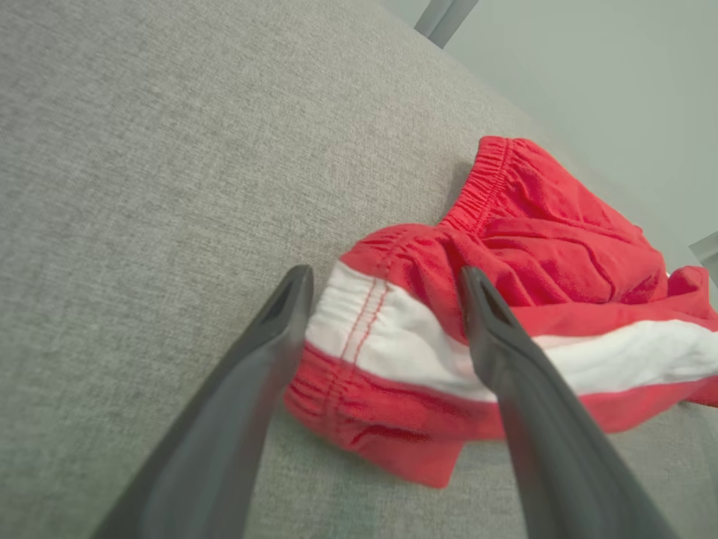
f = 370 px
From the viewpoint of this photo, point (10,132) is ten centimetres away.
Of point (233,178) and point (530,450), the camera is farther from point (233,178).
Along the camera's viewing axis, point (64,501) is eight centimetres out.
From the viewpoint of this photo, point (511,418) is seven centimetres away.
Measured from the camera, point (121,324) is ten centimetres away.
